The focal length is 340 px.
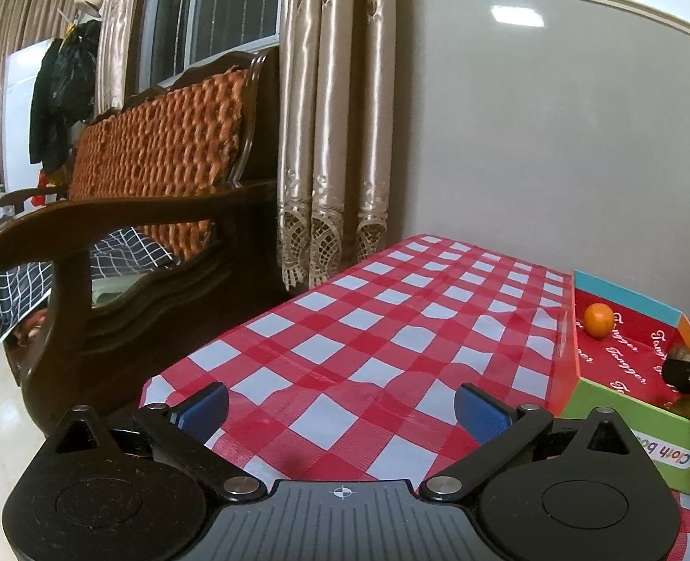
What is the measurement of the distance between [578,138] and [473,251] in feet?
0.93

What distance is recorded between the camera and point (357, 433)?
19.4 centimetres

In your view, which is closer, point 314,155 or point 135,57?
point 314,155

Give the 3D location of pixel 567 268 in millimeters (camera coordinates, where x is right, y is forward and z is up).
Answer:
(400, 531, 27)

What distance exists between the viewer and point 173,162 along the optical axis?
791 millimetres

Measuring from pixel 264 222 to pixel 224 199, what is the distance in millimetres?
128

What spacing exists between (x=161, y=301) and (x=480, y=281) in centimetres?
55.0

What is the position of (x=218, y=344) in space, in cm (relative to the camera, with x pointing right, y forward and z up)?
(-10.4, 26.8, -5.2)

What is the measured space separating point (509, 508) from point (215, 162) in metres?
0.78

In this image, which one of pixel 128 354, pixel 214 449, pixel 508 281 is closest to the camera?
pixel 214 449

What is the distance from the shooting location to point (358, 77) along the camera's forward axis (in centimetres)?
55.9

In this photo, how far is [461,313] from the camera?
341mm

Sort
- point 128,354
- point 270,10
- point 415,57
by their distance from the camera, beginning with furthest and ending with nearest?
1. point 270,10
2. point 415,57
3. point 128,354

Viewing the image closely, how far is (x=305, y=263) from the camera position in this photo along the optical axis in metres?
0.66

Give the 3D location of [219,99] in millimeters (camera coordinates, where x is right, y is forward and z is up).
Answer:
(-289, 690, 425)

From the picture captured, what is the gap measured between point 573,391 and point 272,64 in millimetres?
754

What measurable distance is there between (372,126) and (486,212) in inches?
10.24

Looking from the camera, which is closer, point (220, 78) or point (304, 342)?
point (304, 342)

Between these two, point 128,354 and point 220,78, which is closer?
point 128,354

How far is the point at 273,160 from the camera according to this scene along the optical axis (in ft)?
2.31

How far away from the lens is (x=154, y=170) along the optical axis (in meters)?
0.85

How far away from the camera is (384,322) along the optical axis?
31.7 cm

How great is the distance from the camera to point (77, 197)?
4.404 feet
